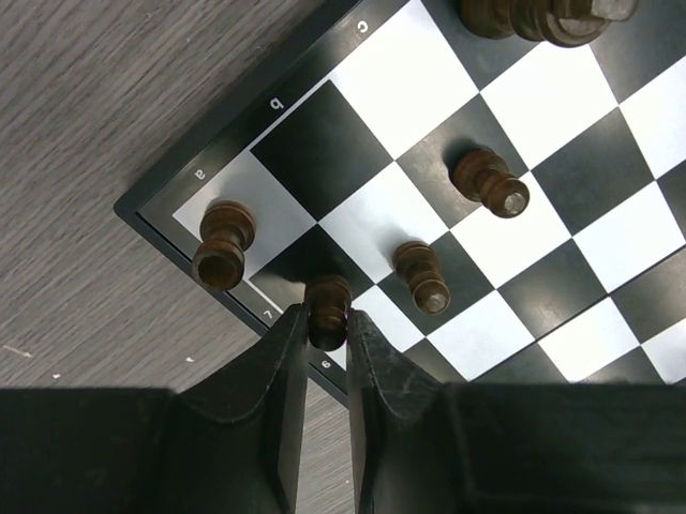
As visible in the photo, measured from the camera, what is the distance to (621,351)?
7.50 inches

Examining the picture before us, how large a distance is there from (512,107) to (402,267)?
0.195 feet

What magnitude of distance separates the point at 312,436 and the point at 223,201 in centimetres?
12.9

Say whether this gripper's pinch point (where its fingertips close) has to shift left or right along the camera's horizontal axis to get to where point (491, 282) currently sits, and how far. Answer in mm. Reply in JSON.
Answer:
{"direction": "right", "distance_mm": 60}

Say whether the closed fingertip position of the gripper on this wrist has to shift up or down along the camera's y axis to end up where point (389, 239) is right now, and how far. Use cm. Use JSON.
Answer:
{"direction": "up", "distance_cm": 2.5}

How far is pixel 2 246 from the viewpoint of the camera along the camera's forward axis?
16.2 centimetres

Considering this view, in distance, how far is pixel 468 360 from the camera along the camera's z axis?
185 millimetres

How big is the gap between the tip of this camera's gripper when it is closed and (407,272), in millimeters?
31

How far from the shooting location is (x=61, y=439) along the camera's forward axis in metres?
0.032

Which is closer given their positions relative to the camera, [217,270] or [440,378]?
[217,270]

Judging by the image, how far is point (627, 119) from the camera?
0.146 meters

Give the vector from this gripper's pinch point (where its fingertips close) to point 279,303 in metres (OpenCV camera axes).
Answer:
(-0.016, -0.002, 0.016)

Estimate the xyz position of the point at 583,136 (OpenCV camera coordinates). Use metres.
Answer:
(0.076, -0.038, 0.147)

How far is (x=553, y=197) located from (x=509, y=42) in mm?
53

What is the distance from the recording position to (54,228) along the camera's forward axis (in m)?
0.160

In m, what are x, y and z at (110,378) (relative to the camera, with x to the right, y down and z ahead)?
(-0.098, 0.051, 0.193)

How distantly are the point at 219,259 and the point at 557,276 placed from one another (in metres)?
0.122

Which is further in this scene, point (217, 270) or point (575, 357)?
point (575, 357)

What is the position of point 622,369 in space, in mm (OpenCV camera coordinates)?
(117, 47, 195)

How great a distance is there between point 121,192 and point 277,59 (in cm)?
7.2

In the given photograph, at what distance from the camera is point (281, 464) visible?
85 mm

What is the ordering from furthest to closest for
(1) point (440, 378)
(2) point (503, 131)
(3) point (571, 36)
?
(1) point (440, 378) → (2) point (503, 131) → (3) point (571, 36)

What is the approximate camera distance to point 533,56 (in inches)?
5.29

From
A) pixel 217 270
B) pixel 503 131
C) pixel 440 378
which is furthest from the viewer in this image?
pixel 440 378

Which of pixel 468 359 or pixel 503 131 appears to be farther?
pixel 468 359

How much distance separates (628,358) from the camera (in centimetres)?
19.3

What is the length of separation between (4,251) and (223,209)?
89 mm
